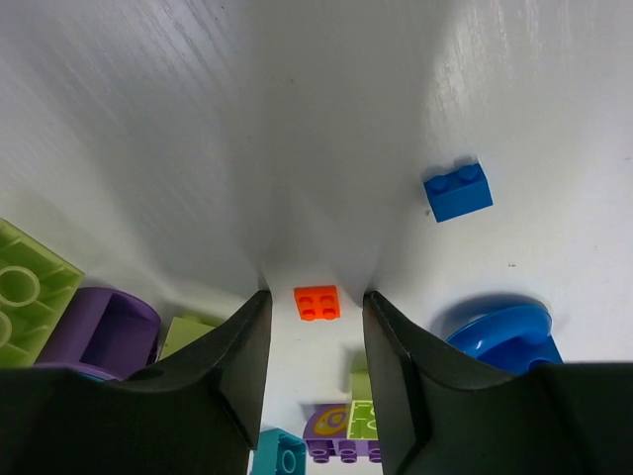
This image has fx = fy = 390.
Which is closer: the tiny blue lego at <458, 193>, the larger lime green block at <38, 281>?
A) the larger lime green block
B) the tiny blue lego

B)

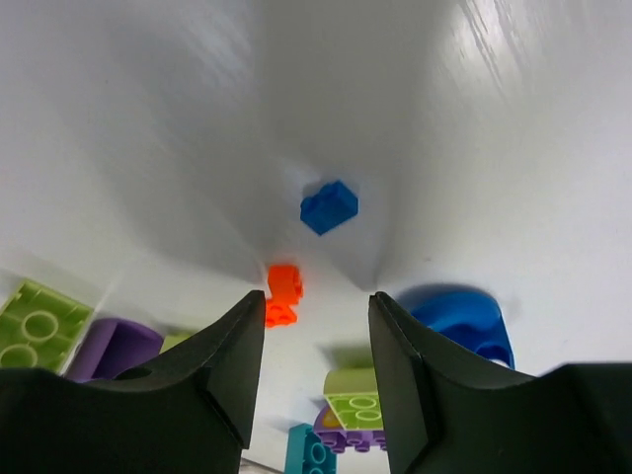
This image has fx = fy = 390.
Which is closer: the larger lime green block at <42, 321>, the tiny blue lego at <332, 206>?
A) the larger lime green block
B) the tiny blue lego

B)

